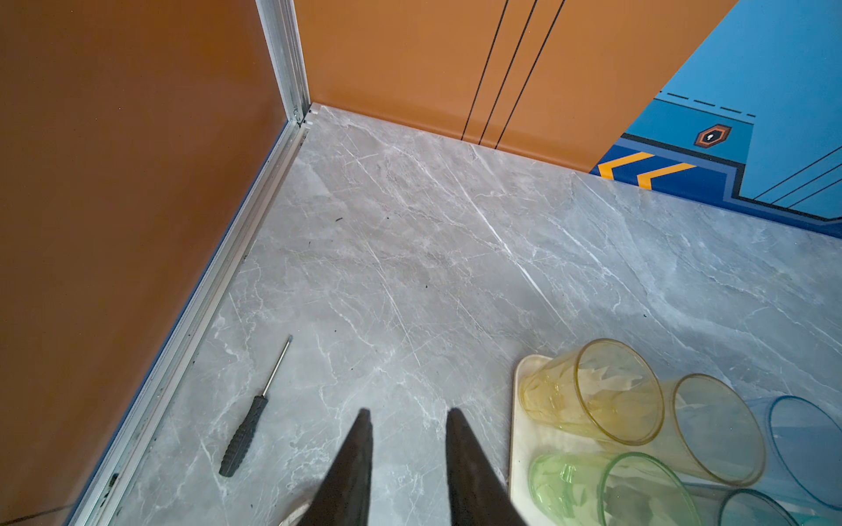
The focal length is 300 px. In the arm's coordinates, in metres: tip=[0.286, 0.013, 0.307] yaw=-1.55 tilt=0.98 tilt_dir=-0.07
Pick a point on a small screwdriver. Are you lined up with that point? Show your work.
Small screwdriver: pixel (252, 419)
Spot straight below the gripper: (375, 433)
Offset right in the image ~ -0.137 m
Offset up in the image ~ 0.014 m
Image right, in the arm's axes = (cos(yaw), sin(yaw)) = (cos(-1.55), sin(-1.55)) = (0.021, -1.000)
Image up, in the arm's axes = (-sin(yaw), cos(yaw)) = (1.000, 0.021)
Move = offset right * image right + offset up * image up = -0.137 * (0.021, -1.000) + 0.014 * (1.000, 0.021) = (0.011, 0.137) m
New position = tip + move = (0.286, 0.013) + (0.011, 0.137) = (0.297, 0.150) m
Distance to move = sqrt(0.011**2 + 0.137**2) = 0.137 m
Lined up (within 0.02 m)? 0.137 >= 0.02, so no
